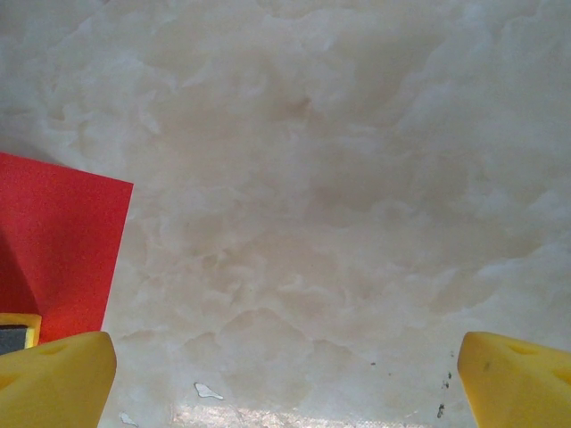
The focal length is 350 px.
What's the distance from my viewpoint to the spot at 308,18?
[1] 0.175 metres
[2] 0.306 metres
Answer:
[1] 0.175 metres
Give me the depth of the spot at 480,113.
[1] 0.078 metres
[2] 0.300 metres
[3] 0.153 metres
[4] 0.040 metres
Answer:
[3] 0.153 metres
How far away from the viewer does the spot at 83,13 sit?
[1] 0.445 metres
[2] 0.214 metres
[3] 0.103 metres
[4] 0.925 metres
Answer:
[2] 0.214 metres
I want to know how far the spot at 235,166 is from the camera.
[1] 0.123 metres
[2] 0.183 metres
[3] 0.271 metres
[4] 0.083 metres
Answer:
[2] 0.183 metres
